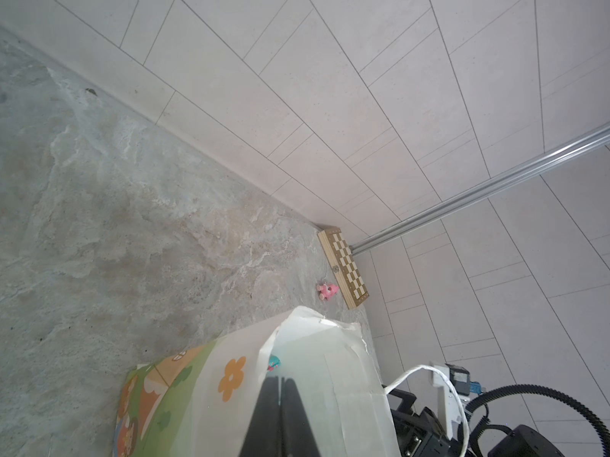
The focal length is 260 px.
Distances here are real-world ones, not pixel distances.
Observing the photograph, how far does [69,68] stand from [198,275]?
0.39 m

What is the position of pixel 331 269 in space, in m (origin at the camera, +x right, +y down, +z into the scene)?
(0.076, 0.125, 0.816)

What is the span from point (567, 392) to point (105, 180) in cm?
101.4

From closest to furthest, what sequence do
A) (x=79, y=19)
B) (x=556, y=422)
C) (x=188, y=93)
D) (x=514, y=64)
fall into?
(x=79, y=19) → (x=188, y=93) → (x=514, y=64) → (x=556, y=422)

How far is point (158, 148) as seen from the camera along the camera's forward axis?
46.3 cm

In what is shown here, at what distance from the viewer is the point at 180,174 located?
482 mm

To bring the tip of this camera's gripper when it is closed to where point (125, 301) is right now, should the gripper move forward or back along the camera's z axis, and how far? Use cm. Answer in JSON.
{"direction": "forward", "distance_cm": 22.2}

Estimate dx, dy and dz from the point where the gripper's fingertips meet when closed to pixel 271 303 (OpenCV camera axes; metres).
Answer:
(-0.063, 0.097, 0.443)

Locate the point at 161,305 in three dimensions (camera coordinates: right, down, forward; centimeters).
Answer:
(-21.4, 10.7, 34.9)

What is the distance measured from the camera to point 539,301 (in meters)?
0.71

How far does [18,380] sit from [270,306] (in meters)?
0.38

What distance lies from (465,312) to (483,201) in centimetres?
32.2

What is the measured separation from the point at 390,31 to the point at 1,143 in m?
0.59

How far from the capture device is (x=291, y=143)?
0.61 metres

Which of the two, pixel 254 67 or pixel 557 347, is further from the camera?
pixel 557 347

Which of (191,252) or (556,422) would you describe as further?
(556,422)

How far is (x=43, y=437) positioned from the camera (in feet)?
0.68

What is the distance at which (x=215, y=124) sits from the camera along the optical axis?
1.765 ft

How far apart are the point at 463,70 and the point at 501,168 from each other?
0.40 m

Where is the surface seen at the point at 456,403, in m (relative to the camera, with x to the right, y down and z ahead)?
(0.220, 0.242, 0.390)

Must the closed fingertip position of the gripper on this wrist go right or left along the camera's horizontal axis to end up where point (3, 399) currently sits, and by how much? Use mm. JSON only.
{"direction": "left", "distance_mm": 269}

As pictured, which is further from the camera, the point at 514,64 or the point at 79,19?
the point at 514,64

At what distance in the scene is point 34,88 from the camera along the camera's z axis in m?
0.33

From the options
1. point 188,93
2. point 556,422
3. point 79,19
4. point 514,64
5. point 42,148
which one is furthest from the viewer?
point 556,422

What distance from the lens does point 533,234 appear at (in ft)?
2.50

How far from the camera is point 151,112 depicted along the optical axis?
485 millimetres

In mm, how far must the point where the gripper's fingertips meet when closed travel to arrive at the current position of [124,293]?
327
